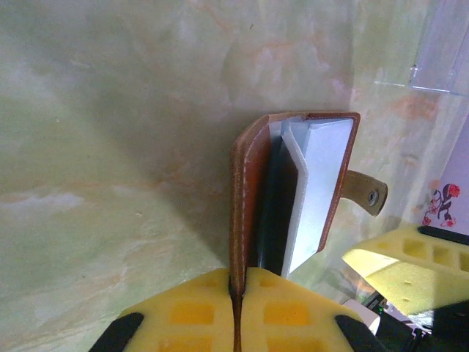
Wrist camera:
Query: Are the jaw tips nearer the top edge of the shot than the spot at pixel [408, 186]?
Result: no
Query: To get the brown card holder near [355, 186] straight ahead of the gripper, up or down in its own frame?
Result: down
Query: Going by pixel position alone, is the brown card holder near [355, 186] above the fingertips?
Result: yes
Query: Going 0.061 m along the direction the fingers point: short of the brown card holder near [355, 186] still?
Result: yes
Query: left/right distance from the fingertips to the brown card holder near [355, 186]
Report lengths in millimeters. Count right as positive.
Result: 77
